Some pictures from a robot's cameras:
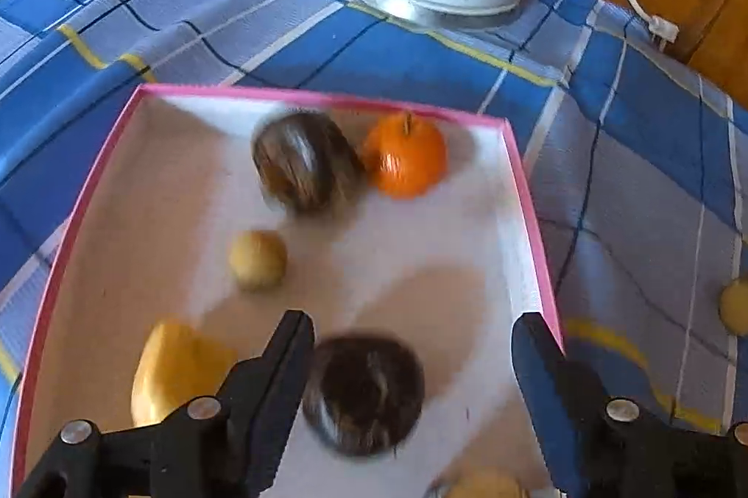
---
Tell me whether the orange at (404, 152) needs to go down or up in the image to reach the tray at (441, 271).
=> Down
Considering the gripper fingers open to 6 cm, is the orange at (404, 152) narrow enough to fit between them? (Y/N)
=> Y
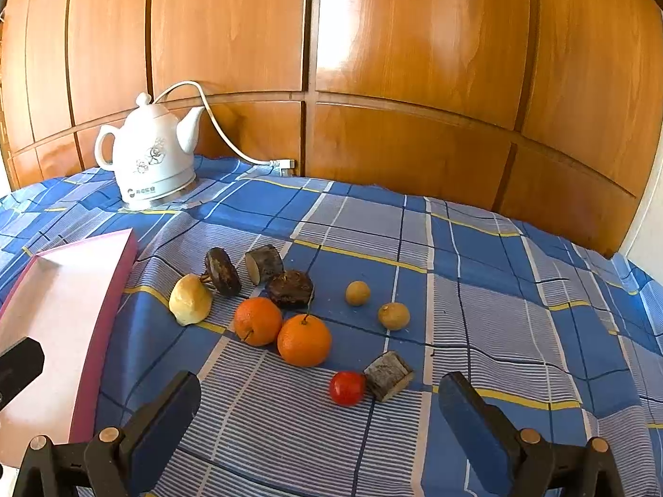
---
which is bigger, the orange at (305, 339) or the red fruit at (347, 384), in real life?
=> The orange
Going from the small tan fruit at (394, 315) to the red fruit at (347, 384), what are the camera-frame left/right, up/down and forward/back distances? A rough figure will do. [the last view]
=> Left by 5 cm, down by 4 cm, back by 6 cm
